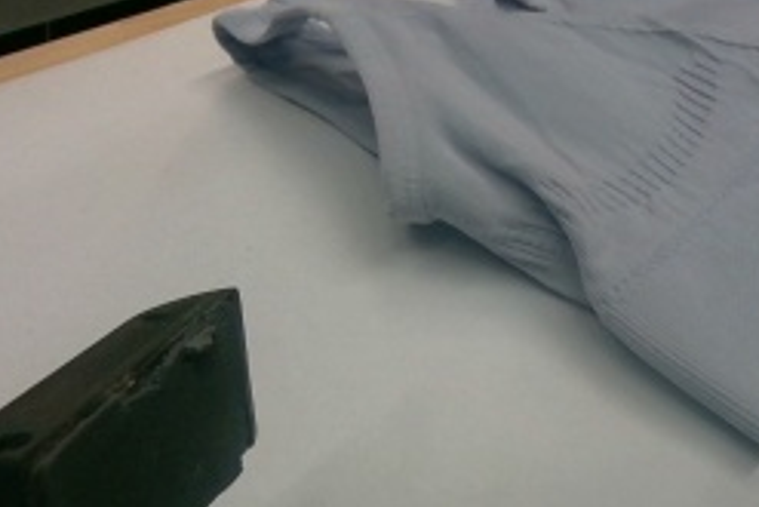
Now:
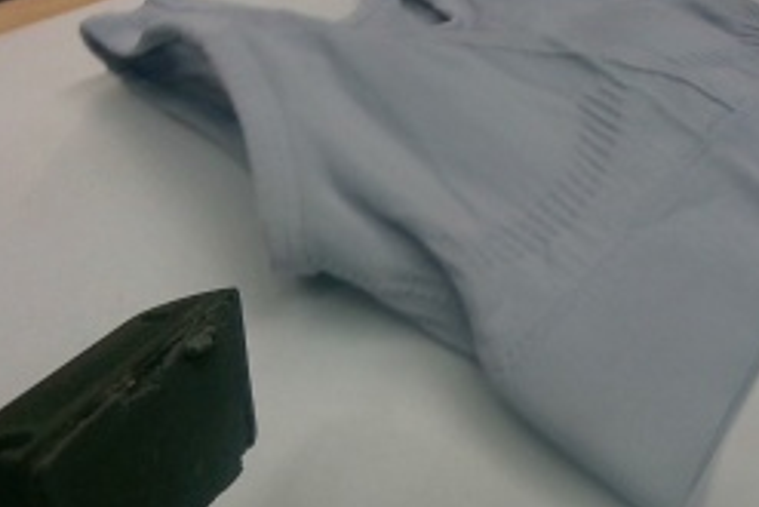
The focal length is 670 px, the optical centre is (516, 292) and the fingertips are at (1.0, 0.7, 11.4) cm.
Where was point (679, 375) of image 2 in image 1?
out of view
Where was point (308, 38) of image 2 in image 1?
[422, 18]
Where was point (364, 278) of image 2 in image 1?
[475, 224]
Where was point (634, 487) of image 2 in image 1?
[738, 415]
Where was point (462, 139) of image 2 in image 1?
[565, 104]
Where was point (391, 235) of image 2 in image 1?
[502, 183]
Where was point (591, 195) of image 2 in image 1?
[689, 156]
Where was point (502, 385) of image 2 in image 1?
[608, 317]
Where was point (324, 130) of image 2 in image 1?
[439, 93]
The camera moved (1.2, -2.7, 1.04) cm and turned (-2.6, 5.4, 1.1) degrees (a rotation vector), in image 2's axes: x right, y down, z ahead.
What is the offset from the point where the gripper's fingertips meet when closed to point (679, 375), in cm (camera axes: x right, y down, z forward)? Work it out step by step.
Match in image 1: out of view, so can't triangulate
Depth ≈ 20.2 cm
Right of the camera = (x − centre x) × depth / focal length = (679 − 516) × 20.2 / 670 = 4.9 cm
Down from the camera = (y − centre y) × depth / focal length = (375 − 292) × 20.2 / 670 = 2.5 cm
From the fingertips = (right, down, depth) − fingertips = (4.9, 2.5, 20.2) − (1.0, 0.7, 11.4) = (3.9, 1.8, 8.8) cm
Between the fingers? no
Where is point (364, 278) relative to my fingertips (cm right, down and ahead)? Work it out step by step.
Match in image 1: (475, 224)
Lens distortion: small
Without the rotation = (475, 224) rotated by (2.6, -5.4, -1.1) degrees = (409, 194)
Parallax in y = 194 − 278 = -84 px
Pixels from centre = 194 − 292 = -98 px
Depth = (focal length × move down − pixels from centre × move ahead) / parallax = (670 × (-2.7) − (-98) × 1.04) / (-84) = (-1809 − (-101.92)) / (-84) = -1707.08 / (-84) = 20.3 cm
Right of the camera = (x − centre x) × depth / focal length = (364 − 516) × 20.3 / 670 = -4.6 cm
Down from the camera = (y − centre y) × depth / focal length = (278 − 292) × 20.3 / 670 = -0.4 cm
From the fingertips = (right, down, depth) − fingertips = (-4.6, -0.4, 20.3) − (1.0, 0.7, 11.4) = (-5.6, -1.1, 8.9) cm
Between the fingers? no
